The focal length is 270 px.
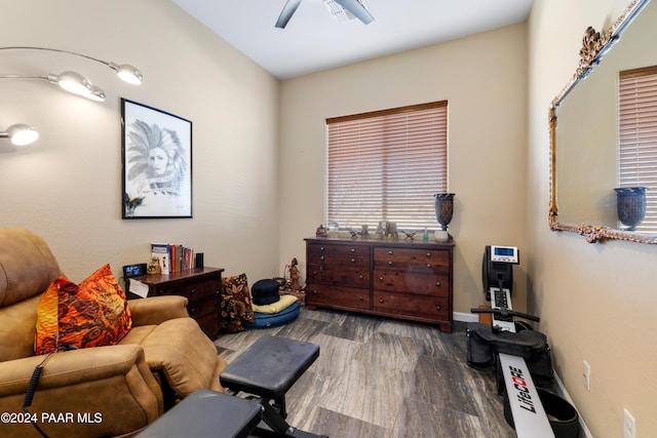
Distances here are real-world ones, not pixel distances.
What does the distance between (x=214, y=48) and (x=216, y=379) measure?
3.30 meters

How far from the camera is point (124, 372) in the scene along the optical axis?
107cm

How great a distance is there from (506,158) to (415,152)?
0.99 m

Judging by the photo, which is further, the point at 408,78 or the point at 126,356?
the point at 408,78

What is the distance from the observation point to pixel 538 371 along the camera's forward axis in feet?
5.78

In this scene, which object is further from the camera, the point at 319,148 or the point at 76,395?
the point at 319,148

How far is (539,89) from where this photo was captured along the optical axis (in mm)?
2381

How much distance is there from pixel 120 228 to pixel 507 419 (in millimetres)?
3019

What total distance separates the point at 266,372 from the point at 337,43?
11.4 ft

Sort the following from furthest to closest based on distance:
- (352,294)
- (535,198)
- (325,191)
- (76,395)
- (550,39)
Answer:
(325,191) → (352,294) → (535,198) → (550,39) → (76,395)

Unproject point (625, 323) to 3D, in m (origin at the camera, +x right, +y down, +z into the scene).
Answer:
(1.22, 0.43, 1.09)

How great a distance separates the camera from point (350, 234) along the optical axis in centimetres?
369

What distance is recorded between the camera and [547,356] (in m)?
1.77

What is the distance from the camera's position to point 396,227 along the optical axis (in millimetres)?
3344

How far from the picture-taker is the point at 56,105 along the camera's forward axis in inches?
72.4

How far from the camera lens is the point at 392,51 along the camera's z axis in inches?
133

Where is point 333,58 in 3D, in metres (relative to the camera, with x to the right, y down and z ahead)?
(0.06, -2.13, 3.55)

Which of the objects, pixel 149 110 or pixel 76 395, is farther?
pixel 149 110

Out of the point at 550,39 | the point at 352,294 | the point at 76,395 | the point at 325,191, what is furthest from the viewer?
the point at 325,191

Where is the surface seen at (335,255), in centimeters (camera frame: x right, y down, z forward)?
(8, 45, 325)

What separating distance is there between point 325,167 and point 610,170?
306cm

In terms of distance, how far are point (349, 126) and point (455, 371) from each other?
10.2ft

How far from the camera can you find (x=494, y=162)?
118 inches
